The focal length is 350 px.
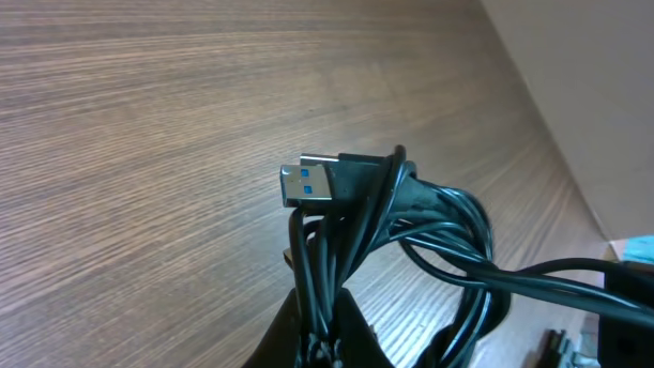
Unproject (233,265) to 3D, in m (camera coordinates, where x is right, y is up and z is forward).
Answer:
(-0.069, -0.061, 0.256)

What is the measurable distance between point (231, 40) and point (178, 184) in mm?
153

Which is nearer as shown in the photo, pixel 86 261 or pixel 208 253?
pixel 86 261

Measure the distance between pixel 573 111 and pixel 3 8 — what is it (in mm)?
870

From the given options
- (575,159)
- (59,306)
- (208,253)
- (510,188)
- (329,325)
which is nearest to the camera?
(329,325)

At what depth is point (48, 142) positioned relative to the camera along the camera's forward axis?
0.691ft

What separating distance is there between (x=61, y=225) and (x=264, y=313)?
0.145 m

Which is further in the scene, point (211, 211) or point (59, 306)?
point (211, 211)

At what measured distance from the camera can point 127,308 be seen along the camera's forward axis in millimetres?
209

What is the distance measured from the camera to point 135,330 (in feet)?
0.682

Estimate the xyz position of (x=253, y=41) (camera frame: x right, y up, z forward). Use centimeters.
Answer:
(-7.2, 13.9, 33.4)

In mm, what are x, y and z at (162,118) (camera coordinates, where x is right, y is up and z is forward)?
(-124, 50, 258)

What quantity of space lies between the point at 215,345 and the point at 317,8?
0.369 m

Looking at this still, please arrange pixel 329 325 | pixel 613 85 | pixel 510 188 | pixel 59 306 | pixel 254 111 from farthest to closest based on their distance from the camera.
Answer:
pixel 613 85, pixel 510 188, pixel 254 111, pixel 59 306, pixel 329 325

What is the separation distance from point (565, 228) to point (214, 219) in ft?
2.133

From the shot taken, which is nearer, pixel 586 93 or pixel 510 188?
pixel 510 188

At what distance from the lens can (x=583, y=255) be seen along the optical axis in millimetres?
655

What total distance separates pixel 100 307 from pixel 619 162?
875 mm

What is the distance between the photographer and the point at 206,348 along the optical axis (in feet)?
0.746

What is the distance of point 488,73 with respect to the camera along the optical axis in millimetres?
651

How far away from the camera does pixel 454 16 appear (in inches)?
25.14

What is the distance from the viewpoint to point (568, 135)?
734mm

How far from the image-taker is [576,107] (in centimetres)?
70.9
